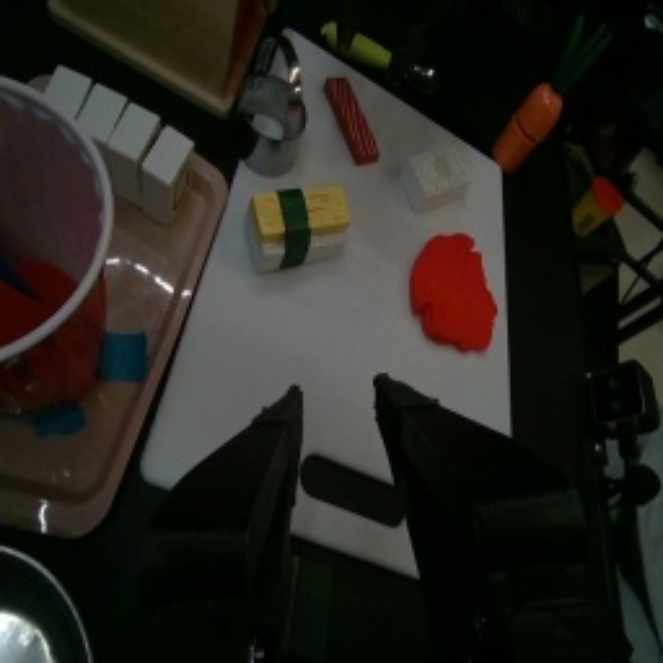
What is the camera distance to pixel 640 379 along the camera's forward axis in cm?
35.4

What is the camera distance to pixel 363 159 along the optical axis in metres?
0.366

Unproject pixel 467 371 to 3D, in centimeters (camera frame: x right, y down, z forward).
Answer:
(11.3, 2.3, 34.0)

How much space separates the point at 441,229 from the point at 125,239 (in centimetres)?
26.8

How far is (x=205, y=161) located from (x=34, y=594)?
0.743 ft

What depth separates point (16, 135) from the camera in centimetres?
16.8

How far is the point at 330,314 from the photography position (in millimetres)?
309

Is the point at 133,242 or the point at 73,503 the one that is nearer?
the point at 73,503

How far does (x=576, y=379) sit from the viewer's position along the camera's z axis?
0.391 metres

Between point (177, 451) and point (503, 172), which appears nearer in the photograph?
point (177, 451)

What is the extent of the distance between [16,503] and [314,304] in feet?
0.642

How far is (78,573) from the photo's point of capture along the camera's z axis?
0.206 m

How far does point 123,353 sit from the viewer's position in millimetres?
236

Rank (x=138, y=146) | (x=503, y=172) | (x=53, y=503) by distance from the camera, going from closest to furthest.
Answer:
(x=53, y=503), (x=138, y=146), (x=503, y=172)

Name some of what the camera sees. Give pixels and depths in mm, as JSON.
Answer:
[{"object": "white cutting board", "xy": [312, 366], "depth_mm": 289}, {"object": "wooden tray", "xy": [156, 288], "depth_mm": 267}, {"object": "red-and-white striped crab stick", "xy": [350, 123], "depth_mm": 371}]

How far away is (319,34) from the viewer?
1.352 ft

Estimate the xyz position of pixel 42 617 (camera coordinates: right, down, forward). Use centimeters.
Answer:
(-13.6, 9.9, 18.8)

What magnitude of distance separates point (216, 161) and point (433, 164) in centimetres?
19.5
